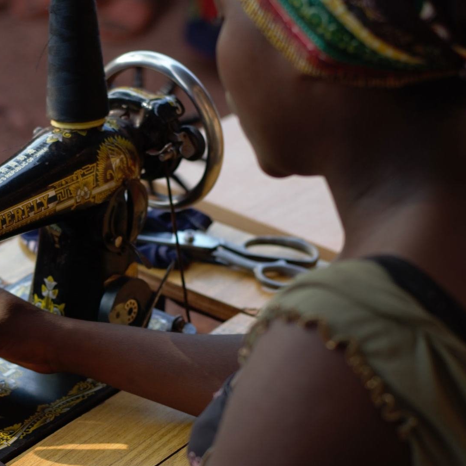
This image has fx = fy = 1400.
**Question:** I want to know how far the scissors is from the camera. Give it in centimetres. Number only.
**Answer:** 148

